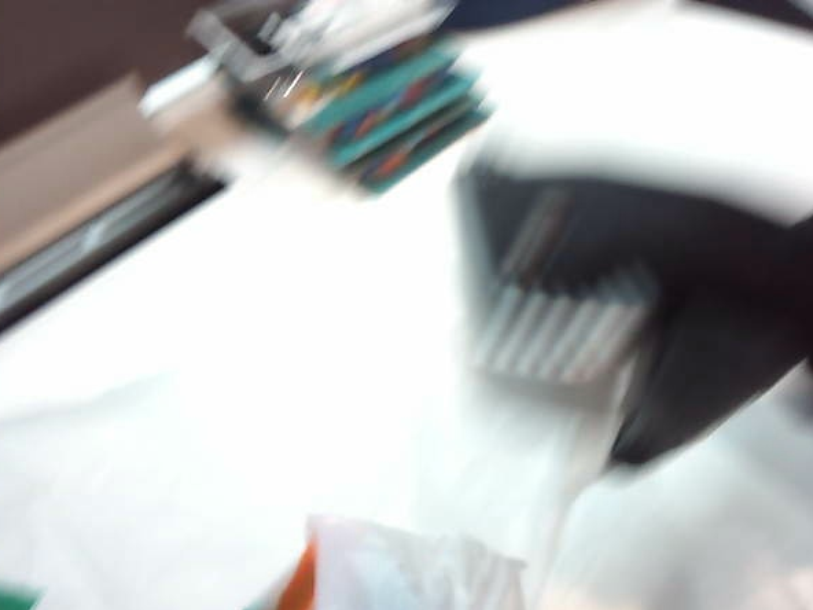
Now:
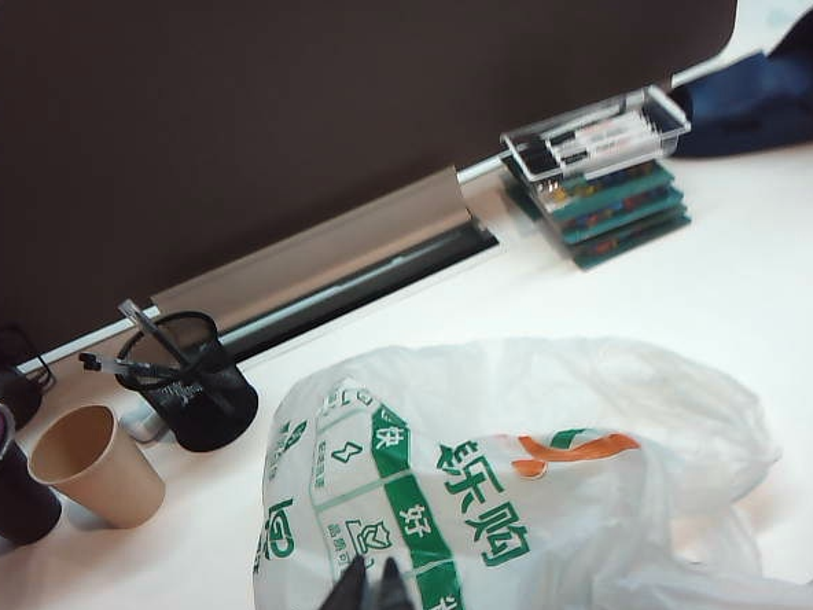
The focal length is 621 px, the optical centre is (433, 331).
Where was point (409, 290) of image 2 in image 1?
[104, 285]
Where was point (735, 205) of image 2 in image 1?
[543, 80]
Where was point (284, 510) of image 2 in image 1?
out of view
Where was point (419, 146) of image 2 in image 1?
[66, 49]
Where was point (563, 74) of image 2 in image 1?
out of view
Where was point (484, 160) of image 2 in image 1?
[190, 63]
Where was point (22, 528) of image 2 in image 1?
out of view
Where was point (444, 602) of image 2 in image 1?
out of view
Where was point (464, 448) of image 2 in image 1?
out of view
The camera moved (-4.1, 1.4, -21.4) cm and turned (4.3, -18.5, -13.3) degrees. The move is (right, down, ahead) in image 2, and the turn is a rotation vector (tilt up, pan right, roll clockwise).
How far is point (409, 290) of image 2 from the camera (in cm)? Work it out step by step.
Match in image 1: (104, 285)
Lens distortion: small
With the camera's turn undone = (104, 285) rotated by (-4.3, 18.5, 13.3) degrees = (341, 289)
Parallax in x = 341 - 409 = -68 px
Pixels from centre = 341 - 433 = -92 px
Depth = (focal length * move right - pixels from centre * move ahead) / parallax = (621 * (-4.1) - (-92) * (-21.4)) / (-68) = (-2546.1 - 1968.8) / (-68) = -4514.9 / (-68) = 66.4 cm
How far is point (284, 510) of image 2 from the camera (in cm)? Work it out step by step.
Match in image 1: out of view, so can't triangulate
Estimated depth ≈ 35.0 cm
